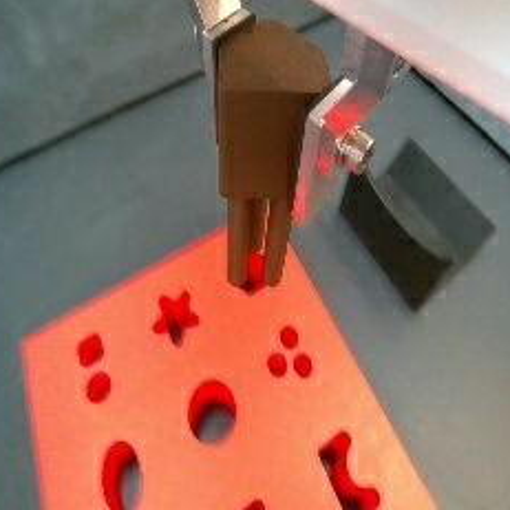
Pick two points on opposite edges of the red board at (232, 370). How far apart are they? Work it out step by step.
Actual size ≈ 25.8 cm
Edge pixels: (25, 370), (358, 370)
Apparent size = 358 - 25 = 333 px
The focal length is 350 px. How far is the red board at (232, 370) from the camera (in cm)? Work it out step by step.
Distance from the camera = focal length × actual size / apparent size = 350 × 25.8 / 333 = 27.1 cm
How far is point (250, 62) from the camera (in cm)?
12.2
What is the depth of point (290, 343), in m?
0.292
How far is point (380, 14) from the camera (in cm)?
7.1
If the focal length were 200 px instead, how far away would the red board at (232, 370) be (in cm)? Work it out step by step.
Distance from the camera = focal length × actual size / apparent size = 200 × 25.8 / 333 = 15.5 cm
